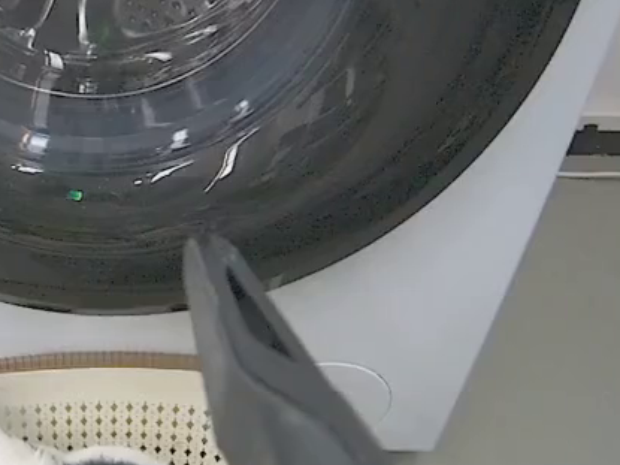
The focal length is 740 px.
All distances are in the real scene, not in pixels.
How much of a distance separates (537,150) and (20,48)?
33.4 cm

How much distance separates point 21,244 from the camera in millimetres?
444

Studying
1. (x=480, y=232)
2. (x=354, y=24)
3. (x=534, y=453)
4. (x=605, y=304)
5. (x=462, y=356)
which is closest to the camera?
(x=354, y=24)

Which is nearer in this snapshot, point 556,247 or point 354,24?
point 354,24

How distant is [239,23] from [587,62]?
201 mm

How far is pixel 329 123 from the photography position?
44.3 cm

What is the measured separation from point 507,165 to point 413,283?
0.108m

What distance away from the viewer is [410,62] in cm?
42.4

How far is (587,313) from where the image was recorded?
0.961m

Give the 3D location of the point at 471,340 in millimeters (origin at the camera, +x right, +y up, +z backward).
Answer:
(117, -83, -629)

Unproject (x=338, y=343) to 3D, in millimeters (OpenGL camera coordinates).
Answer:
(19, -87, -609)

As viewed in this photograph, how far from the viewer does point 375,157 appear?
1.479 feet

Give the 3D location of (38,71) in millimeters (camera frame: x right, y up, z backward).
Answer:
(-173, 107, -456)

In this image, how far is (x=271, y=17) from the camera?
0.470 m

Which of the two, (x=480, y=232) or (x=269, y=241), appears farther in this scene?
(x=480, y=232)

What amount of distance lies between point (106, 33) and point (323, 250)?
0.637 ft

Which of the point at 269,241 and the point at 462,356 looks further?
the point at 462,356

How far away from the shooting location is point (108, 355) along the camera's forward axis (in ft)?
1.874

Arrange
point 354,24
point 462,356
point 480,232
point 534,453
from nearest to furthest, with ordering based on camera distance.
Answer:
point 354,24
point 480,232
point 462,356
point 534,453

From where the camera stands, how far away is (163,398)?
0.591 metres

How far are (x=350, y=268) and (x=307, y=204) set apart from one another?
111 millimetres

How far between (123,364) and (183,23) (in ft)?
0.891

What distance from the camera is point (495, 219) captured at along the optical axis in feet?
1.825
